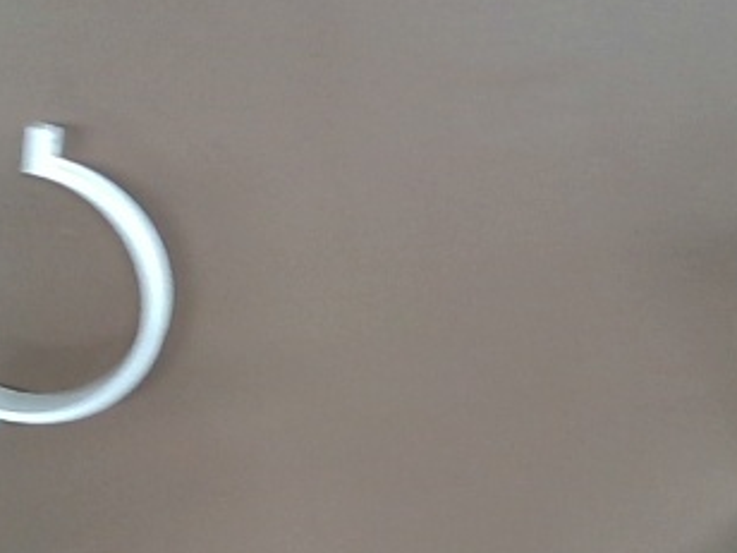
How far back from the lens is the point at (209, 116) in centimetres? 51.8 centimetres
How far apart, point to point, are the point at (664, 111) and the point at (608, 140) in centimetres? 3.3 centimetres
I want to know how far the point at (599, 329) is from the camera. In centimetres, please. 57.0 centimetres
